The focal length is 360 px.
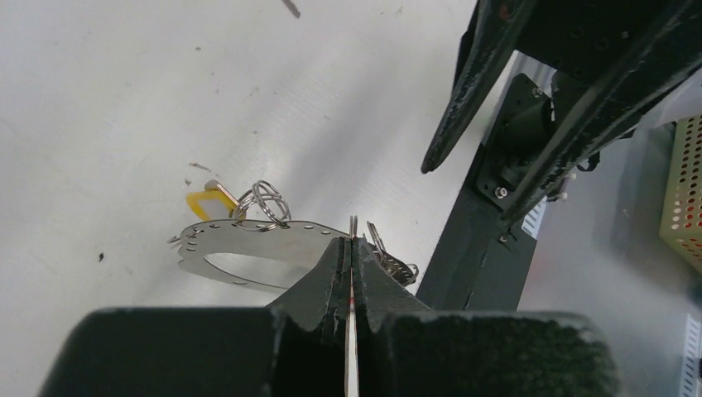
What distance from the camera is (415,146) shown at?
1.298 feet

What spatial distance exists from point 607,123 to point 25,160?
0.351 meters

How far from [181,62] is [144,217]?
0.140m

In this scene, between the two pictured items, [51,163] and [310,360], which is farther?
[51,163]

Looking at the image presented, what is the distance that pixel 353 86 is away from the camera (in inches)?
14.92

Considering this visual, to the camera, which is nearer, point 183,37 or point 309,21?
point 183,37

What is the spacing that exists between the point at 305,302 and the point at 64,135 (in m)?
0.287

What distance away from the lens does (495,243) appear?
417 mm

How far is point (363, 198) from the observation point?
35.7 cm

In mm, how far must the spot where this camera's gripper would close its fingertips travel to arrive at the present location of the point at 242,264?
173

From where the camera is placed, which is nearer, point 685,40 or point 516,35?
point 685,40

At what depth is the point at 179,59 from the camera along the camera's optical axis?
1.024 ft

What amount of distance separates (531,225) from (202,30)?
1.392ft

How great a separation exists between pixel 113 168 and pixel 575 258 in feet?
1.718

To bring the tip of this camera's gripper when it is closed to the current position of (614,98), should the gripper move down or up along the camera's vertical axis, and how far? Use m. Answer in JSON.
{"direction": "up", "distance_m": 0.056}

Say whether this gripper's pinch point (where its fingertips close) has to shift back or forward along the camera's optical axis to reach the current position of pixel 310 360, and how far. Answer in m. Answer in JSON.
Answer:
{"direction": "back", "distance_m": 0.101}

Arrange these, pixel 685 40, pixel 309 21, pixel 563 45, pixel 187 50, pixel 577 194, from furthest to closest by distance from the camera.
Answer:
pixel 577 194, pixel 309 21, pixel 187 50, pixel 563 45, pixel 685 40

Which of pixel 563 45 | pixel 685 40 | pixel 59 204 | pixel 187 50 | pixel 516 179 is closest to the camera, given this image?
pixel 685 40

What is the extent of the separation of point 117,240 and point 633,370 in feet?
2.018

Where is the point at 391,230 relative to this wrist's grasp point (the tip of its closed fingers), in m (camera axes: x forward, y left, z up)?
(0.214, -0.036, -0.011)

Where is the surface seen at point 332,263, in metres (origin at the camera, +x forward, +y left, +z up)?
(0.111, 0.007, -0.019)

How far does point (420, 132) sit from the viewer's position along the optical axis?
15.83 inches

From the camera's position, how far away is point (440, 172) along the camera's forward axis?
1.327 ft

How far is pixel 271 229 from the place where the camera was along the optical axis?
15.9 cm

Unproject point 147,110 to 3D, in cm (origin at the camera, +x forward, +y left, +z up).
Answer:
(29.3, 17.2, 7.5)

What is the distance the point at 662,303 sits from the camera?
525 mm

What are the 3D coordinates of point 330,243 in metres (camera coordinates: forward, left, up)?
(0.135, 0.010, -0.016)
